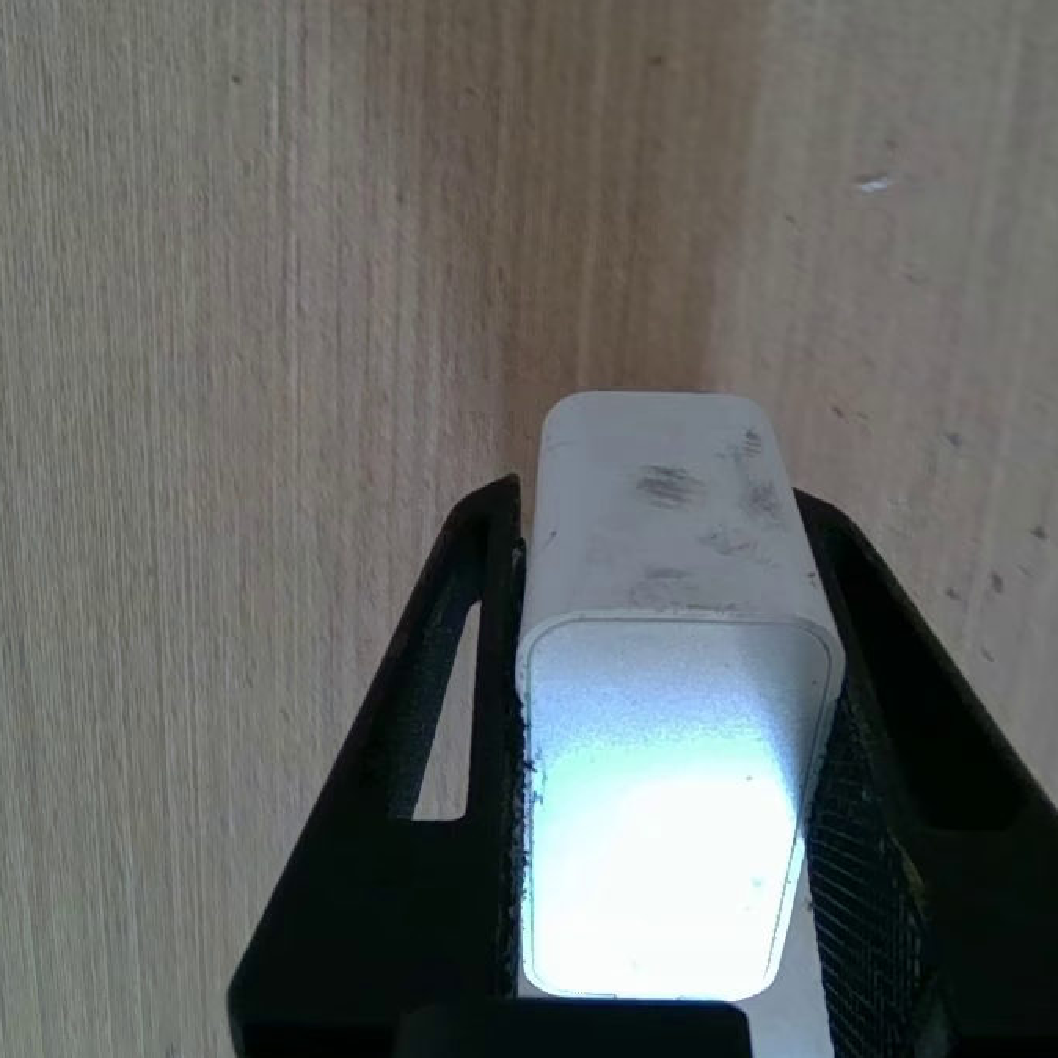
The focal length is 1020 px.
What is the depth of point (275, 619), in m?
0.176
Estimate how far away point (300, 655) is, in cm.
17.7
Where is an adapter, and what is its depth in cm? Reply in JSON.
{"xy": [678, 677], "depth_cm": 9.6}
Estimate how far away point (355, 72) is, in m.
0.150
